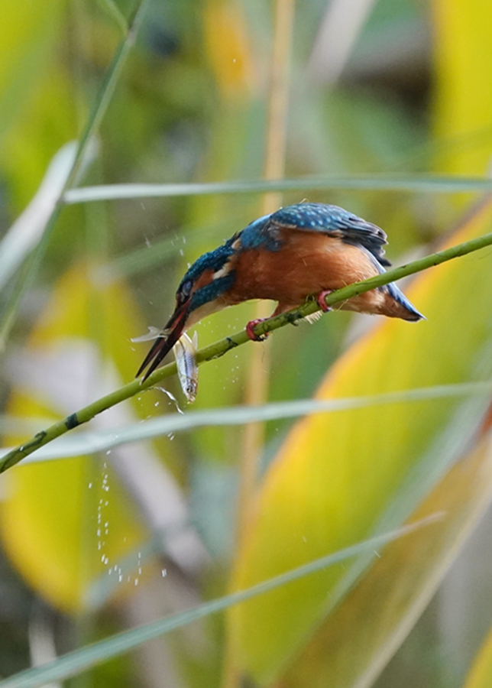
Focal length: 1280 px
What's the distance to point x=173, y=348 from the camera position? 544 millimetres.
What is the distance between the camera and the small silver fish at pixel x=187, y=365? 531 millimetres or so.
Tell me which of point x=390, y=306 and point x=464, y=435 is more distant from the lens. Point x=464, y=435 is farther.
